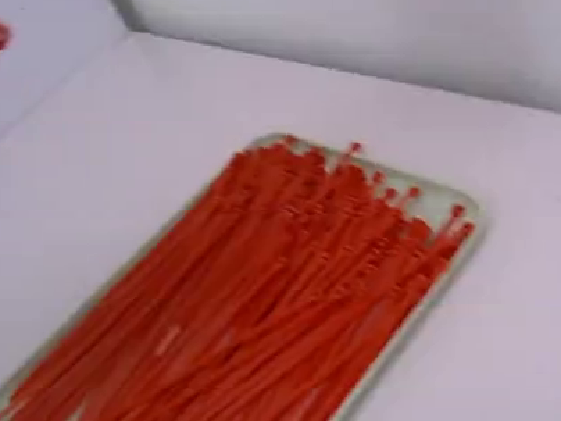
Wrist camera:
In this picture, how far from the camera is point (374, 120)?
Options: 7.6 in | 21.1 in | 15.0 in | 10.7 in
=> 21.1 in
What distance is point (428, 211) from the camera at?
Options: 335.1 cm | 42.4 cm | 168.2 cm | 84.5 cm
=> 42.4 cm
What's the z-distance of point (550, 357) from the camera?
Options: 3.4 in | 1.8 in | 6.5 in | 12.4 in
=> 12.4 in
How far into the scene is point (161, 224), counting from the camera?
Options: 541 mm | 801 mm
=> 541 mm
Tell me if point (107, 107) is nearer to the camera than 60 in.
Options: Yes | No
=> Yes
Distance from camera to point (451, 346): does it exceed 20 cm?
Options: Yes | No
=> Yes
